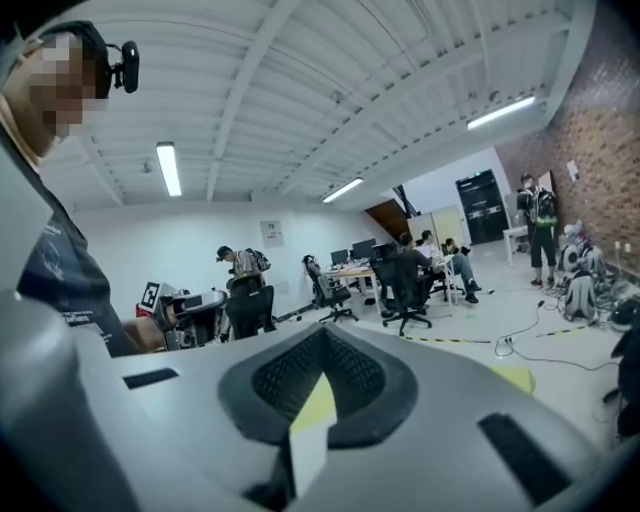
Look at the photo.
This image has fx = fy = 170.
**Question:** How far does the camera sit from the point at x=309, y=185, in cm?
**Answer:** 387 centimeters

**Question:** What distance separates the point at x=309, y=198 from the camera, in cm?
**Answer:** 444 centimeters

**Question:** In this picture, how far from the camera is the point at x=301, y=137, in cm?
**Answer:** 214 centimeters

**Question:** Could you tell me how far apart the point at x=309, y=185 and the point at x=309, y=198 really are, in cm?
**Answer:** 58 centimeters

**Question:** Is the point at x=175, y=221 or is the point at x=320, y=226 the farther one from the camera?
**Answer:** the point at x=320, y=226

